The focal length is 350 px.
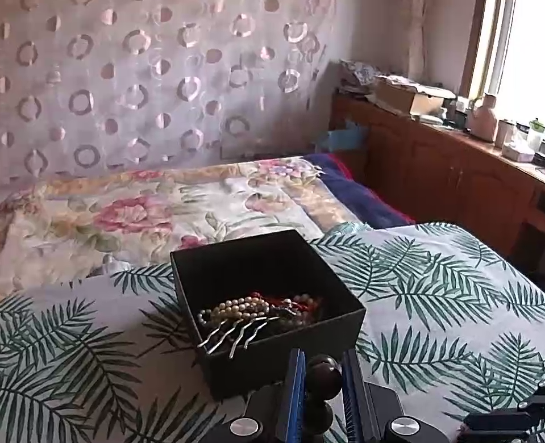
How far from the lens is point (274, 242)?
342mm

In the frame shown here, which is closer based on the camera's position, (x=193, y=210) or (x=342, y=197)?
(x=193, y=210)

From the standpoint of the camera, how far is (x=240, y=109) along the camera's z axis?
6.846 feet

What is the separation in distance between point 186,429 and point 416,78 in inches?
88.71

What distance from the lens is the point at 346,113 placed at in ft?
7.070

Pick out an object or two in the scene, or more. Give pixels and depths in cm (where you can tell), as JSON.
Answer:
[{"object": "metal hair comb", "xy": [238, 340]}, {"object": "floral quilt", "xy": [143, 216], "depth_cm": 108.8}, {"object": "leaf-print cloth", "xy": [439, 295], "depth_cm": 35.7}, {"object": "brown wooden bead bracelet", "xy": [325, 377]}, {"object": "black open box", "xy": [268, 335]}, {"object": "cluttered wooden counter", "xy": [495, 153], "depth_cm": 127.9}]

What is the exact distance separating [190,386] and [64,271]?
0.725 m

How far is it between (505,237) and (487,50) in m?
1.199

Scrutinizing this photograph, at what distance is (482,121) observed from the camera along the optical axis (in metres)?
1.471

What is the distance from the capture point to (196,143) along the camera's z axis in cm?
209.4

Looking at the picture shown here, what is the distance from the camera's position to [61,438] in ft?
0.622

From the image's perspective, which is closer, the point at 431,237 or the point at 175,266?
the point at 175,266

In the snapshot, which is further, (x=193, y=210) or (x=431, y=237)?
(x=193, y=210)

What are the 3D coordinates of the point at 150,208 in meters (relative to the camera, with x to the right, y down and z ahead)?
(-0.415, -0.054, 1.138)

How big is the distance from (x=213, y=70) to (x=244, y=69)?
18.5cm

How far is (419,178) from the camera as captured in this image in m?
1.667

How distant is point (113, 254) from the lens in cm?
87.5

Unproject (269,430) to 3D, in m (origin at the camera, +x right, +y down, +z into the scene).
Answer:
(-0.002, 0.050, 0.074)
